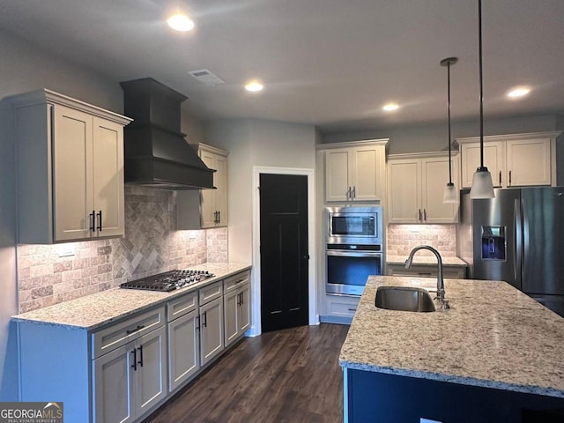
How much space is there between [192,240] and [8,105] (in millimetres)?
2233

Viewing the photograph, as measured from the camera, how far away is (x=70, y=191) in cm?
218

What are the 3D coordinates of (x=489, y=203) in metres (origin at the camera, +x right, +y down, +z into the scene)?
(2.36, -0.10, 3.69)

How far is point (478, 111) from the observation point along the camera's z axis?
13.1 ft

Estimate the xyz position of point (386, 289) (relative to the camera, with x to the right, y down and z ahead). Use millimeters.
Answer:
(857, 640, 2658)

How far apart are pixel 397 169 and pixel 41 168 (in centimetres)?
396

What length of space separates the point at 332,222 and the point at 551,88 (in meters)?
2.73

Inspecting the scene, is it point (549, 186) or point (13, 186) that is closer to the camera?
point (13, 186)

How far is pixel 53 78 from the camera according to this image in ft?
7.87

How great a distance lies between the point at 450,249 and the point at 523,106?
1.97 metres

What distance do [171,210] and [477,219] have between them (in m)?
3.50

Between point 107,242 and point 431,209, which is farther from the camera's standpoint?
point 431,209

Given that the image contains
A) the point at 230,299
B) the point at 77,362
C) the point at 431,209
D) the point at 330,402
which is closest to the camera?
the point at 77,362

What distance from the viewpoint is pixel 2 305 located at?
2.05 meters

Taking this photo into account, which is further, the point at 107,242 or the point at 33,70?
the point at 107,242

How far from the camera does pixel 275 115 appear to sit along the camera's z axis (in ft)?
13.4

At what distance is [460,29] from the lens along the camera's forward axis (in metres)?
2.15

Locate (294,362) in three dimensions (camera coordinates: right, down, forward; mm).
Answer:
(134, 1580, 3387)

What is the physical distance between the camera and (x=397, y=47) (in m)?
2.38

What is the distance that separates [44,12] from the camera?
1.91m

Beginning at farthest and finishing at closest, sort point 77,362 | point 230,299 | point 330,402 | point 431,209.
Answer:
1. point 431,209
2. point 230,299
3. point 330,402
4. point 77,362

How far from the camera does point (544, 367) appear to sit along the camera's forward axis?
1.29m

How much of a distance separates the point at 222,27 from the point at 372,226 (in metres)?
3.04
